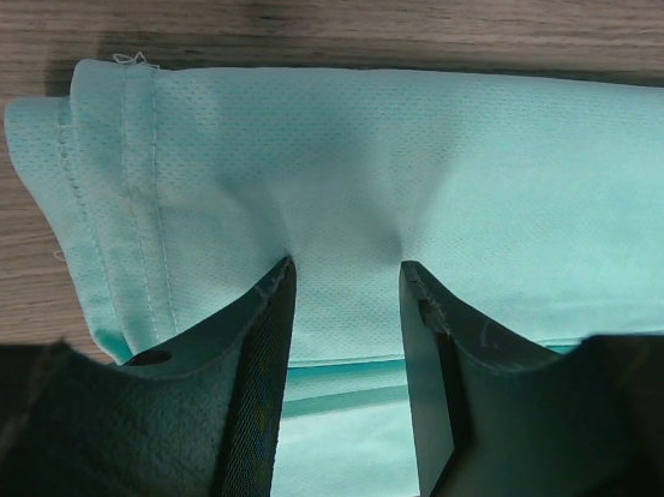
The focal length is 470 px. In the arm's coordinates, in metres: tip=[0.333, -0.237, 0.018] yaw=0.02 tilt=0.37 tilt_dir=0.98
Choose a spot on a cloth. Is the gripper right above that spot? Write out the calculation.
Cloth: pixel (455, 161)
Spot straight below the gripper: (349, 269)
Offset right in the image: about 0.031 m
Offset up in the image: about 0.035 m
Image right, in the arm's axes = (cos(yaw), sin(yaw)) = (cos(0.02), sin(0.02)) = (1.000, 0.020)
Image up, in the arm's axes = (-sin(yaw), cos(yaw)) = (-0.020, 1.000)
Move = offset right * image right + offset up * image up = 0.031 * (1.000, 0.020) + 0.035 * (-0.020, 1.000) = (0.030, 0.036) m
Target = tip + move = (0.333, -0.237) + (0.030, 0.036) = (0.363, -0.201) m
Distance to move = sqrt(0.030^2 + 0.036^2) = 0.047 m
Lined up (within 0.02 m)? 0.047 >= 0.02, so no
